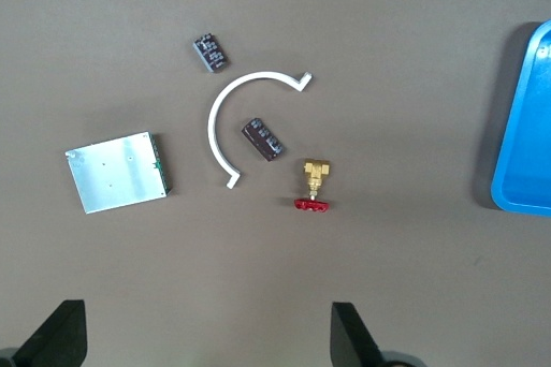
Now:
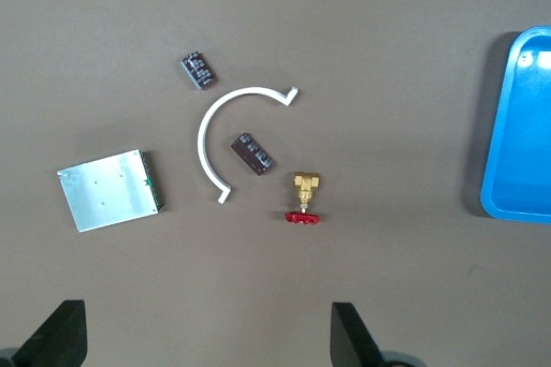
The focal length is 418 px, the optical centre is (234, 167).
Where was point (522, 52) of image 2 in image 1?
[541, 43]
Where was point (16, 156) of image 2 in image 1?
[23, 135]
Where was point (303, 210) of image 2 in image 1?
[312, 198]
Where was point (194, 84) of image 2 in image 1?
[206, 66]
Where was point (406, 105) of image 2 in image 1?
[420, 94]
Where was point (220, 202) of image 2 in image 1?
[229, 187]
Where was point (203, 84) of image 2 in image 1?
[215, 67]
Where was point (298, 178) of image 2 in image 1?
[308, 165]
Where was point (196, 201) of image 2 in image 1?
[204, 185]
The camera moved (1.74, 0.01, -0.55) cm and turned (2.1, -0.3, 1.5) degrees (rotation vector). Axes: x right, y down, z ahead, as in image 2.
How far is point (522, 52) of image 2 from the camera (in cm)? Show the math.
Same point in image 1: (541, 43)
Lens distortion: small
With the camera's turn undone = (541, 43) rotated by (-2.1, 0.3, -1.5) degrees = (538, 51)
Shift in x = 538 - 522 = 16 px
Pixels from centre = 538 - 234 = 304 px
Depth = (focal length * move right - pixels from centre * move ahead) / shift = (418 * 1.74 - 304 * (-0.55)) / 16 = (727.32 - (-167.2)) / 16 = 894.52 / 16 = 55.9 cm
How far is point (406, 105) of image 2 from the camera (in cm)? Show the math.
Same point in image 1: (420, 94)
Lens distortion: small
With the camera's turn undone = (420, 94) rotated by (-2.1, 0.3, -1.5) degrees = (420, 105)
Shift in x = 420 - 406 = 14 px
Pixels from centre = 420 - 234 = 186 px
Depth = (focal length * move right - pixels from centre * move ahead) / shift = (418 * 1.74 - 186 * (-0.55)) / 14 = (727.32 - (-102.3)) / 14 = 829.62 / 14 = 59.3 cm
